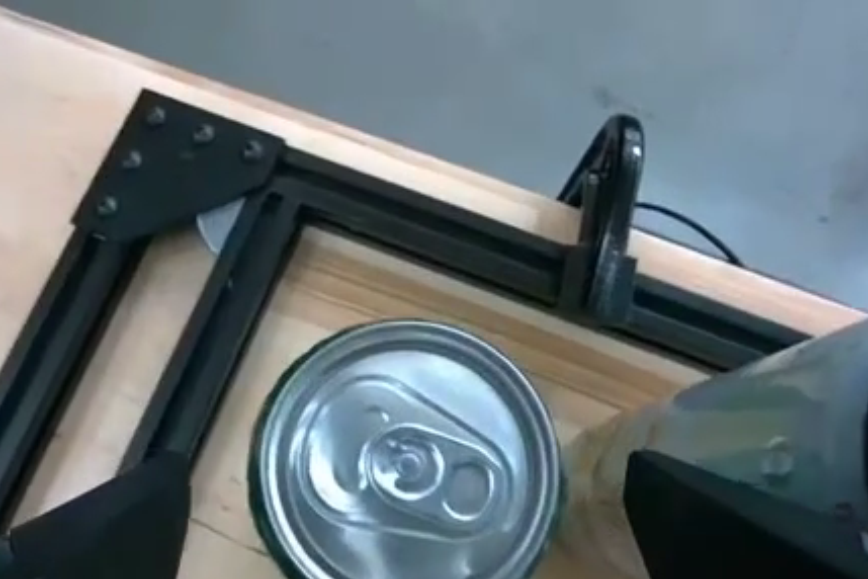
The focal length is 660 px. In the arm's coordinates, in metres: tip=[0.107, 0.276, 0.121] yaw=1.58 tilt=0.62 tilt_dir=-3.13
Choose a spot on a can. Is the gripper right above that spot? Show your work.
Can: pixel (405, 486)
Going straight down, the gripper lands at: (406, 495)
Error right in the picture: about 0.000 m
Error up in the picture: about 0.002 m
Picture right, in the arm's axes = (cos(yaw), sin(yaw)) = (cos(1.58), sin(1.58)) = (-0.009, 1.000)
Picture up, in the arm's axes = (-sin(yaw), cos(yaw)) = (-1.000, -0.009)
Move = error right * picture right + error up * picture up = 0.000 * (-0.009, 1.000) + 0.002 * (-1.000, -0.009) = (-0.002, 0.000) m
New position = tip + move = (0.107, 0.276) + (-0.002, 0.000) = (0.105, 0.276) m
Distance to move = sqrt((-0.002)^2 + 0.000^2) = 0.002 m
Lined up (within 0.02 m)? 0.002 < 0.02, so yes
